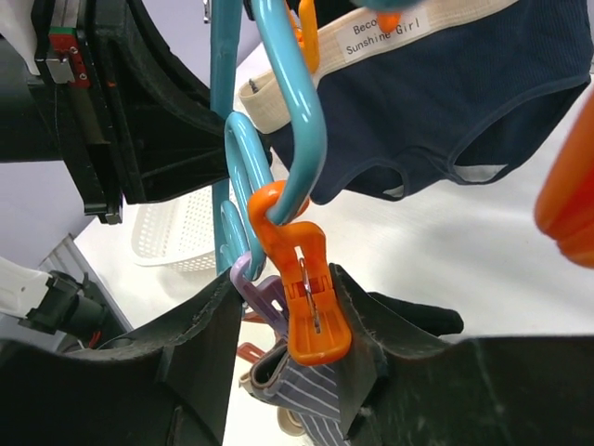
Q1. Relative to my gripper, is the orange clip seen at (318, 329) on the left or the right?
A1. Right, no doubt.

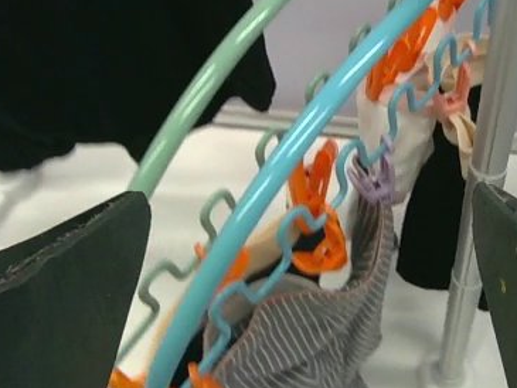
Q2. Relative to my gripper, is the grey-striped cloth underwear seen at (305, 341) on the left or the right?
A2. Left, no doubt.

